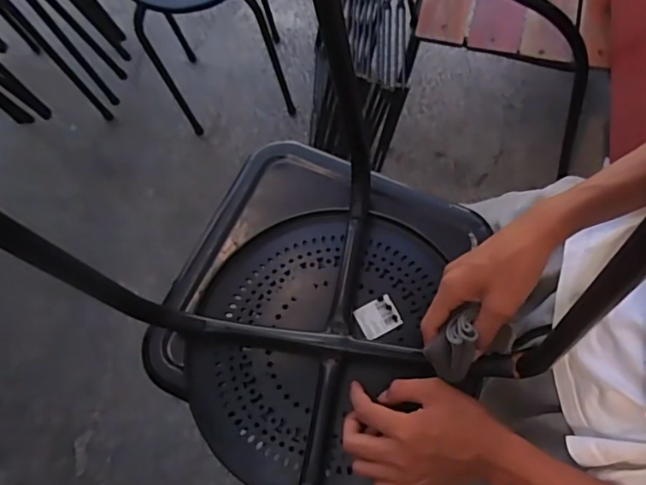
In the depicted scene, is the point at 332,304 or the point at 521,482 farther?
the point at 332,304

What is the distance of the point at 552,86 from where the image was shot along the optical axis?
1.425m

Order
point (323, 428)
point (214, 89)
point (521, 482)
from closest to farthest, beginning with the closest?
point (521, 482)
point (323, 428)
point (214, 89)

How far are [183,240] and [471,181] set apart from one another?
2.552 feet

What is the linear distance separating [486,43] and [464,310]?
0.772 meters

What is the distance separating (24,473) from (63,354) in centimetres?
28.0

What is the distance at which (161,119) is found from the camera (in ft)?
5.112

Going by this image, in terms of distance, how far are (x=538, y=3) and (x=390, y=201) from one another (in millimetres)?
537

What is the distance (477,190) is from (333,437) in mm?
1023

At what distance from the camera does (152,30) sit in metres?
1.543

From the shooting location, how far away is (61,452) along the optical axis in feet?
4.093

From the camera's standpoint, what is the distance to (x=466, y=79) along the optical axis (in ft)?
4.823

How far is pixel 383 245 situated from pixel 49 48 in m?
1.171

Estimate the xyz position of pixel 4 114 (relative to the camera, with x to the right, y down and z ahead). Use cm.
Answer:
(-84.6, -34.4, 155.4)

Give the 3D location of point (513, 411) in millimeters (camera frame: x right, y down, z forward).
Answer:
(215, 191, 553)

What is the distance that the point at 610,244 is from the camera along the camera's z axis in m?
0.428

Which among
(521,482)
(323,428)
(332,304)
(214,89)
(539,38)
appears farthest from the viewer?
(214,89)

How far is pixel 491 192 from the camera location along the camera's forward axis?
1361mm

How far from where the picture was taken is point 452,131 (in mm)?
1440

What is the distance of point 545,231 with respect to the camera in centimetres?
39.8

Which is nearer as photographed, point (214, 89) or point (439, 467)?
point (439, 467)

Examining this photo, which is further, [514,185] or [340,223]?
[514,185]

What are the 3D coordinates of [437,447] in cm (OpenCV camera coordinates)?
(9.7, 17.2, 41.8)
